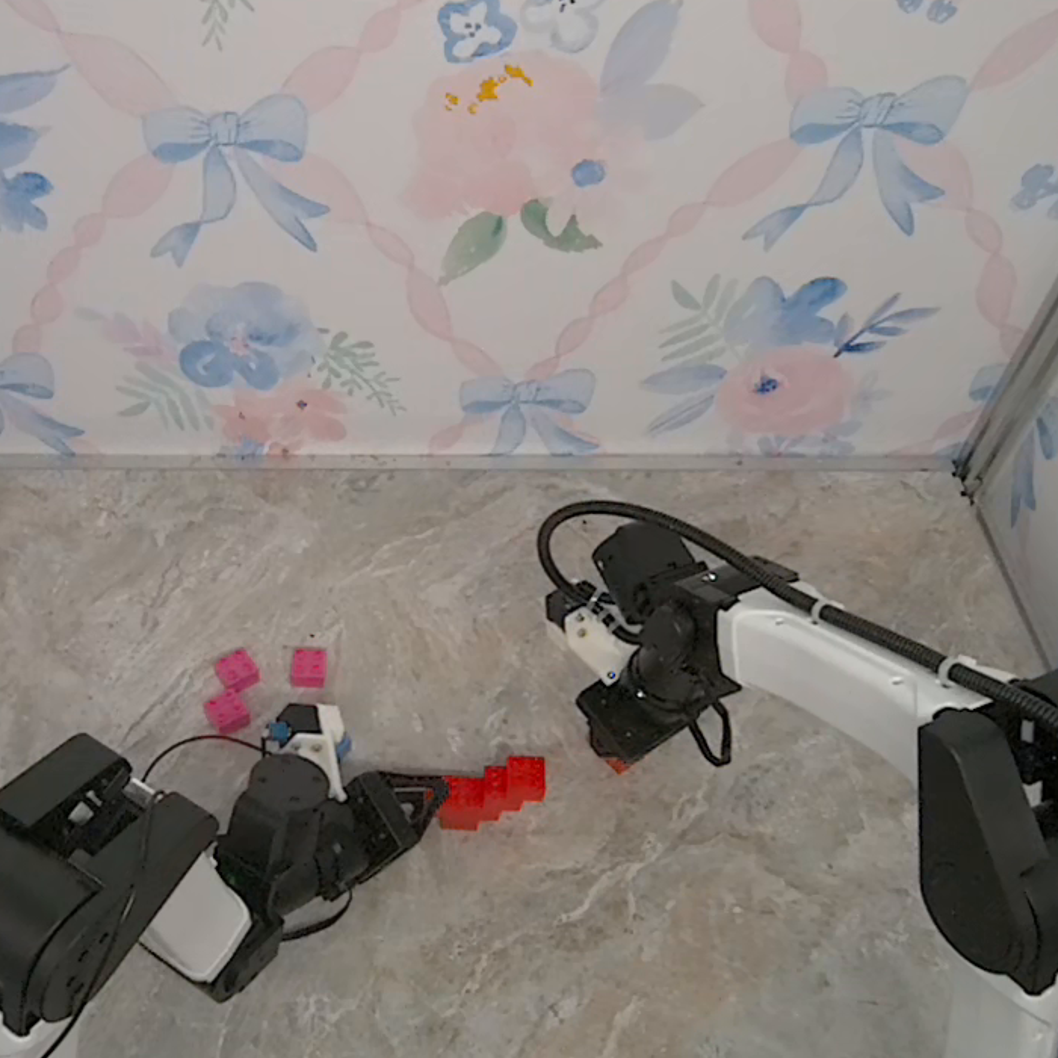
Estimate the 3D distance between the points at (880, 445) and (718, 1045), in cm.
71.5
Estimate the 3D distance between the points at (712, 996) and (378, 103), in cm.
77.5
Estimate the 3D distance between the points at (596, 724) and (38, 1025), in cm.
48.8
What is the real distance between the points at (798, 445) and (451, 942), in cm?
70.2
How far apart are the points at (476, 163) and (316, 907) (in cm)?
64.8
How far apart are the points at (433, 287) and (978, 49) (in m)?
0.493
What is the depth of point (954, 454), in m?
1.261
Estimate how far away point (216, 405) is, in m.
1.207
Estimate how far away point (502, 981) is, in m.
0.883
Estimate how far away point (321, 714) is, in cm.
91.9
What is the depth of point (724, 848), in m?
0.953
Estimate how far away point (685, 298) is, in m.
1.107
